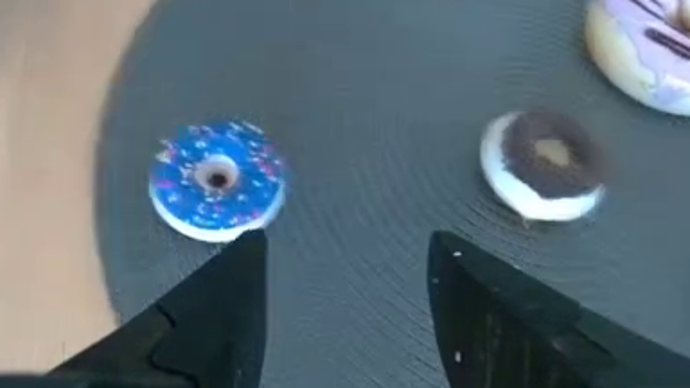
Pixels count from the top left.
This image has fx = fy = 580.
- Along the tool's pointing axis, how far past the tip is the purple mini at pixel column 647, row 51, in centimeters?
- 16.6cm
